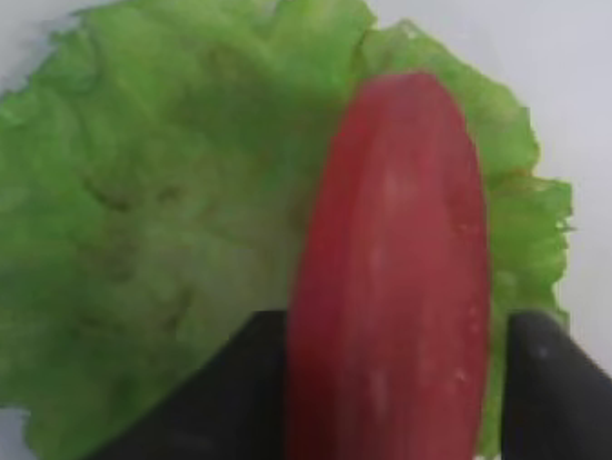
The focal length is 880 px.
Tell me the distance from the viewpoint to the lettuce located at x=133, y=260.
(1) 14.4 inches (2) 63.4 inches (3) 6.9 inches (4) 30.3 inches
(3)
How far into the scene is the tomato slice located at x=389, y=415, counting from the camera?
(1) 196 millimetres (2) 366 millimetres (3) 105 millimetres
(3)
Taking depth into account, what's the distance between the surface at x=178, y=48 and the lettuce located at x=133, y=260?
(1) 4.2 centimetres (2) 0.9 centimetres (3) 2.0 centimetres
(1)
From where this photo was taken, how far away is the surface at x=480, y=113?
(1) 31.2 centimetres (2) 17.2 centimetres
(2)
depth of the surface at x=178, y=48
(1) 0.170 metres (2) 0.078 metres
(1)
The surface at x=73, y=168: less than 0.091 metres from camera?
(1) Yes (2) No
(2)
